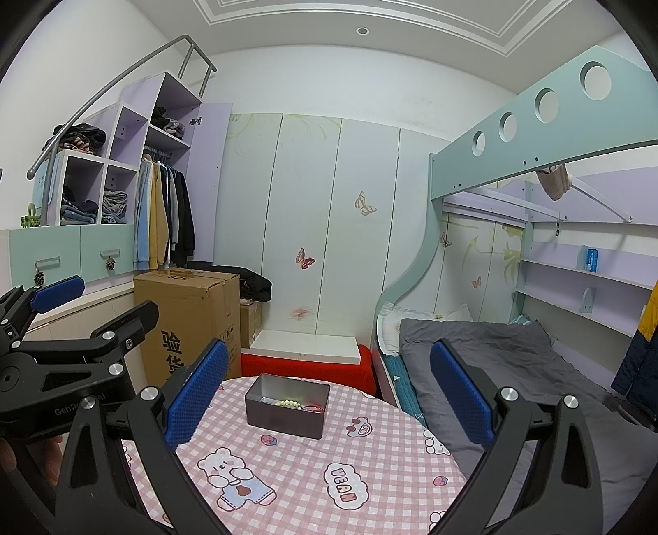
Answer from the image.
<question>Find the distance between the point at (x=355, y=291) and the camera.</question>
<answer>~63.4 inches</answer>
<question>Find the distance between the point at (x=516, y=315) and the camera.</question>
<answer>~62.1 inches</answer>
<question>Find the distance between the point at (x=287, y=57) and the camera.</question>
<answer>~54.6 inches</answer>
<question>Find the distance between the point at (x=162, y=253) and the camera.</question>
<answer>~44.6 inches</answer>
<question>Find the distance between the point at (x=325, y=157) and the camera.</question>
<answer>~59.0 inches</answer>
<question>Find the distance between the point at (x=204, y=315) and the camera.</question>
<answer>~35.3 inches</answer>
